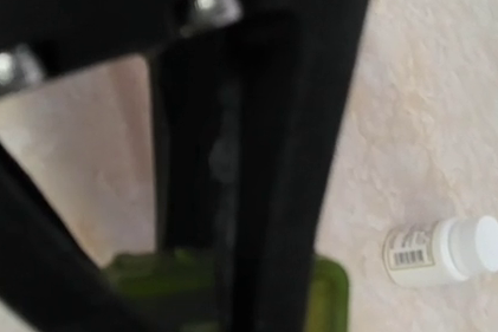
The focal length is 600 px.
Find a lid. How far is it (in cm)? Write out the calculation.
Pixel: (477, 240)
Edges: (474, 219), (482, 273)
Apparent size = √((482 - 474)² + (273 - 219)²) = 55 px
Actual size ≈ 2.7 cm
Distance from the camera = focal length × actual size / apparent size = 600 × 2.7 / 55 = 29.5 cm
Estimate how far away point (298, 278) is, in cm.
7.9
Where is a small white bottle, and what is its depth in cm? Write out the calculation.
Pixel: (447, 252)
Edges: (440, 222), (451, 282)
Apparent size = √((451 - 440)² + (282 - 222)²) = 61 px
Actual size ≈ 3.1 cm
Distance from the camera = focal length × actual size / apparent size = 600 × 3.1 / 61 = 30.5 cm
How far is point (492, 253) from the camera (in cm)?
28.2
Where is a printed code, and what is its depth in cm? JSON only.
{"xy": [408, 258], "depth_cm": 30.5}
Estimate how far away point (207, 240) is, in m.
0.112
